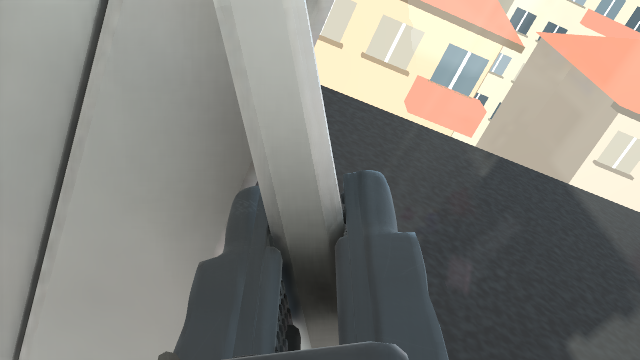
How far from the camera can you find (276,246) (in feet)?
0.44

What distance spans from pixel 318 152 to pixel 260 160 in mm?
12

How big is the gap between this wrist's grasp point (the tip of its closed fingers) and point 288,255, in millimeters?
27

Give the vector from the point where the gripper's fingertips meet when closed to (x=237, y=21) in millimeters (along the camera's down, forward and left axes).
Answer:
(-39, -51, 14)

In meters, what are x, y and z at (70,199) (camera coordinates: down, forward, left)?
(0.005, 0.169, 0.069)

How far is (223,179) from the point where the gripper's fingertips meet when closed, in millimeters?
29

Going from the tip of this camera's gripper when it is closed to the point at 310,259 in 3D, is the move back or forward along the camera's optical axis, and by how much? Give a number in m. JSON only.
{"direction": "back", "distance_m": 0.025}

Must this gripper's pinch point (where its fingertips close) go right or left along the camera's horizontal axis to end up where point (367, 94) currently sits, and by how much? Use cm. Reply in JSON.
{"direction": "right", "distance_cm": 141.6}

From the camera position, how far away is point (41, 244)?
0.19m

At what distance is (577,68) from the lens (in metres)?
22.11

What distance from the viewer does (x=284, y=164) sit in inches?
4.77

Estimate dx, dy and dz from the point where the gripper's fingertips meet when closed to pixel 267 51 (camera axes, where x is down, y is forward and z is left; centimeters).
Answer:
(-3.5, -4.8, 0.9)

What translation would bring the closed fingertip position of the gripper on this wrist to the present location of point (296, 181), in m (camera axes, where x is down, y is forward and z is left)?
(-0.011, -0.035, 0.004)

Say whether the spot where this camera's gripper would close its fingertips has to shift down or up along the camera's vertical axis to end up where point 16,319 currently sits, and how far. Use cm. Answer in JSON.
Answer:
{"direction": "down", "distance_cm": 3.5}

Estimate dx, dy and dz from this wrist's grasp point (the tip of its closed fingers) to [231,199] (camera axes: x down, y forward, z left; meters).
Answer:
(-0.006, 0.011, 0.024)

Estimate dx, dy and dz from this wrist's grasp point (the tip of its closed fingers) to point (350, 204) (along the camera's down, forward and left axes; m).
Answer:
(-0.006, -0.021, -0.008)

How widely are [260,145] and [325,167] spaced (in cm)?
1.4

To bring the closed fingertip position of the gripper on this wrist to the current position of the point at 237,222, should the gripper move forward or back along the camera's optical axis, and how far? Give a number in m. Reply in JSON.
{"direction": "back", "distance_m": 0.021}

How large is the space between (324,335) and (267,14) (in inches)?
2.98

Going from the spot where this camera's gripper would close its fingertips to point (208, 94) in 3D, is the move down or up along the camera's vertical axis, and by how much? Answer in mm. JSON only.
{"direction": "up", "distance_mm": 33}
